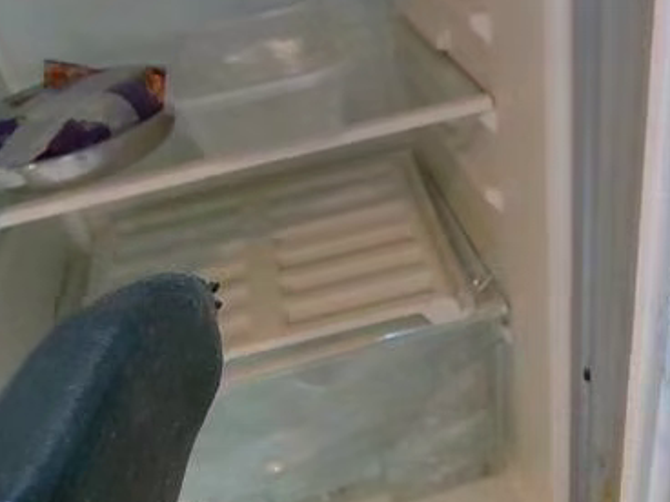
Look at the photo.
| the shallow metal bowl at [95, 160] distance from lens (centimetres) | 48.5 |
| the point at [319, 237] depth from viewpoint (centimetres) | 66.3 |
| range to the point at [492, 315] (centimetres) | 58.5 |
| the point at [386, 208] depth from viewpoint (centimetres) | 67.9 |
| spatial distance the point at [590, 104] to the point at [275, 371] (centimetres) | 32.0 |
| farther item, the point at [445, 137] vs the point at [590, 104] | point at [445, 137] |
